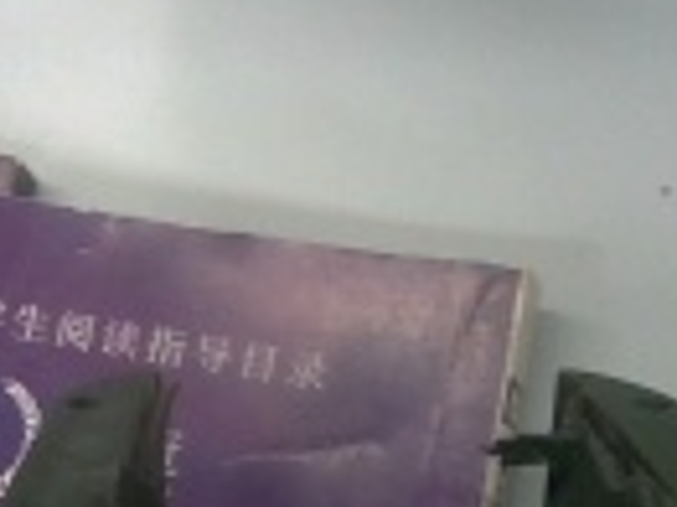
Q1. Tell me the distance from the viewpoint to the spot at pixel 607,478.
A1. 0.081 metres.

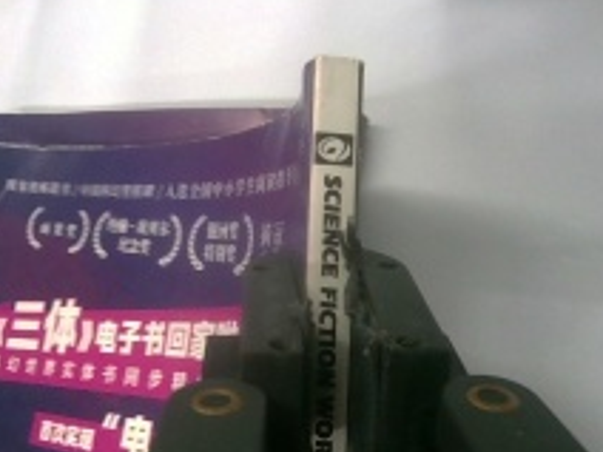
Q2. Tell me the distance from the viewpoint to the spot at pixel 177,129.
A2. 0.188 metres.

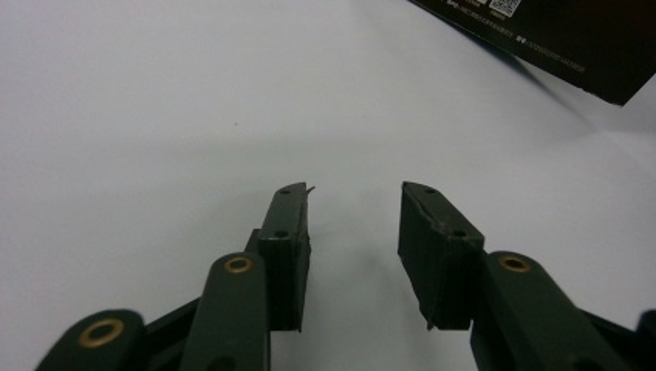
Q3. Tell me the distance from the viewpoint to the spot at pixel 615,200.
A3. 0.166 metres.

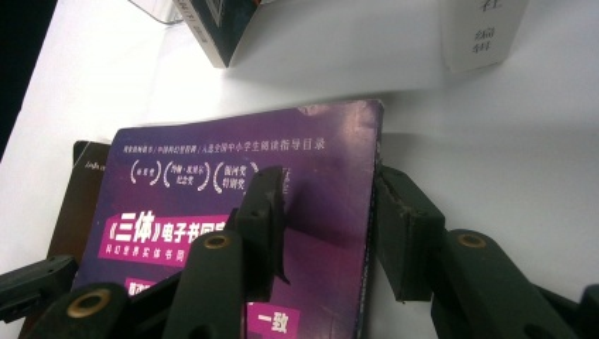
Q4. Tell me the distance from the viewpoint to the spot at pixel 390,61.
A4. 0.122 metres.

